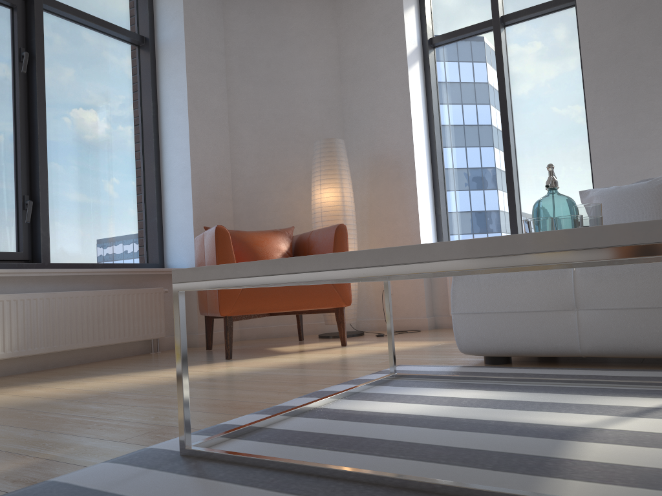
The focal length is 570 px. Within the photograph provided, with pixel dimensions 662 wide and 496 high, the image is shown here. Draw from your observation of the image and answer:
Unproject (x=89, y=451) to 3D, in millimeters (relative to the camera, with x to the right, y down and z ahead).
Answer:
(-620, 522, 1472)

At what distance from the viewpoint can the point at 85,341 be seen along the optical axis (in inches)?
141

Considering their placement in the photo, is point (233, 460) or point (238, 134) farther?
point (238, 134)

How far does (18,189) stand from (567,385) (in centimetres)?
347

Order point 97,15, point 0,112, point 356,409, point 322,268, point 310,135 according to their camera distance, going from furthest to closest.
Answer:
point 310,135, point 97,15, point 0,112, point 356,409, point 322,268

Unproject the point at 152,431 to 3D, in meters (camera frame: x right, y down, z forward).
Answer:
(-0.51, 0.53, 1.64)

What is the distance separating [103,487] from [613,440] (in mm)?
1060

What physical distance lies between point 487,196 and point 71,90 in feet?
10.9

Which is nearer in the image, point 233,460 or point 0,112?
point 233,460

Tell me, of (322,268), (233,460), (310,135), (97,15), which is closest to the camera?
(322,268)

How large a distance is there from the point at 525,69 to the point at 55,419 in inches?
166

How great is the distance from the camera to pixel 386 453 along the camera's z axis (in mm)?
1246

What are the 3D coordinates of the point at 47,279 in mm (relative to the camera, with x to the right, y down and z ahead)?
(-1738, 192, 3515)

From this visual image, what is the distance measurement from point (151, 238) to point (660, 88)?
12.4 feet

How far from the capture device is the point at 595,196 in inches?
117

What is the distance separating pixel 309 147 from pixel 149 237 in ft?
5.03

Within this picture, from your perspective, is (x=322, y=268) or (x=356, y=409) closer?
(x=322, y=268)

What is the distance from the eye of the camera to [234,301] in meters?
3.36

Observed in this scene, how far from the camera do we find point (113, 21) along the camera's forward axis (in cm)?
449

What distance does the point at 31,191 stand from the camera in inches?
149

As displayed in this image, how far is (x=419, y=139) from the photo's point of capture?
15.6ft

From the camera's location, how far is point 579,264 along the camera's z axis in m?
1.87

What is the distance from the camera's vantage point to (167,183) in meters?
4.54
